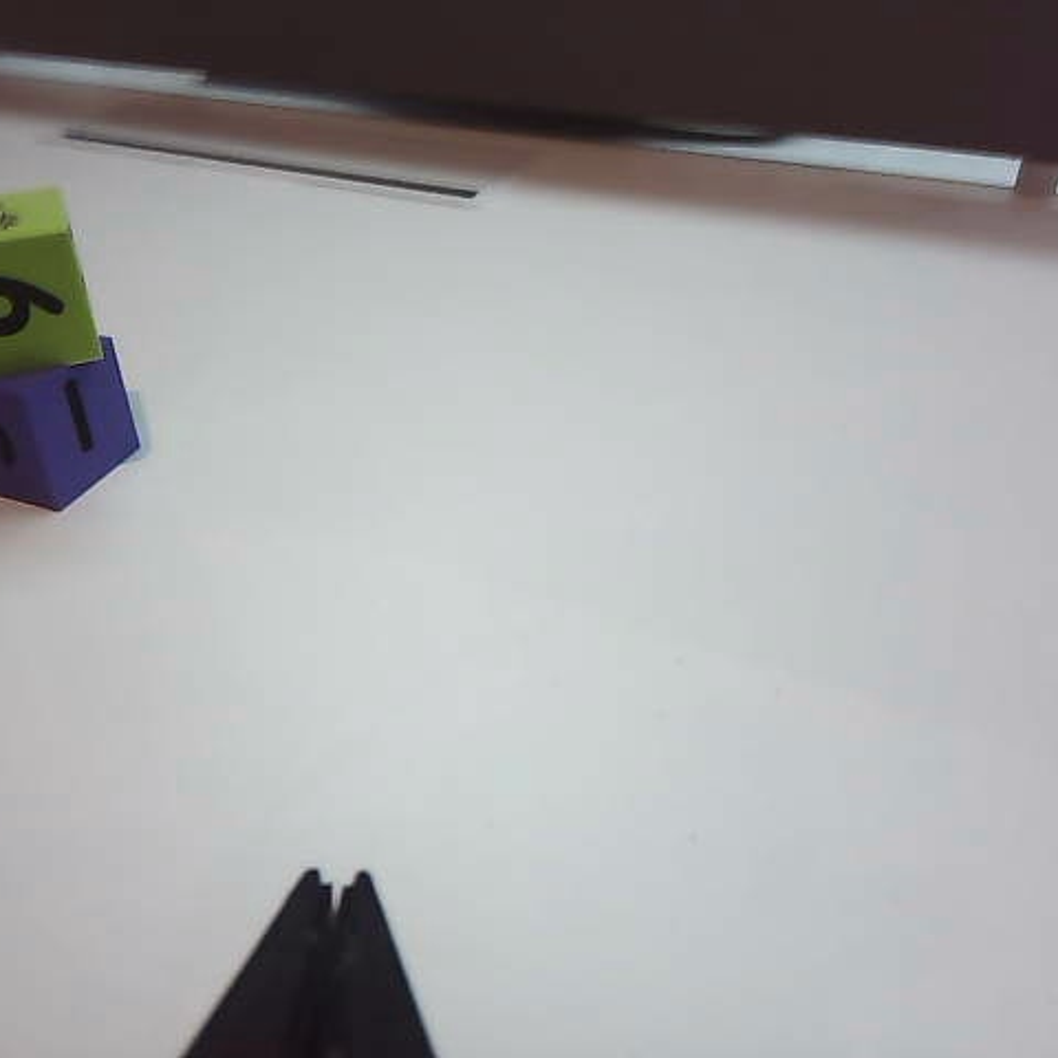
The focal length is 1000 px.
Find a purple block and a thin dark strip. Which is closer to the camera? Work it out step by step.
Purple block: at (38, 435), depth ≈ 36.8 cm
Thin dark strip: at (73, 133), depth ≈ 80.5 cm
Depths: 36.8 < 80.5
Closer: purple block
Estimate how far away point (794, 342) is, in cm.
47.7
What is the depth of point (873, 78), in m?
0.624
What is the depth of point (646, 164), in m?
0.697
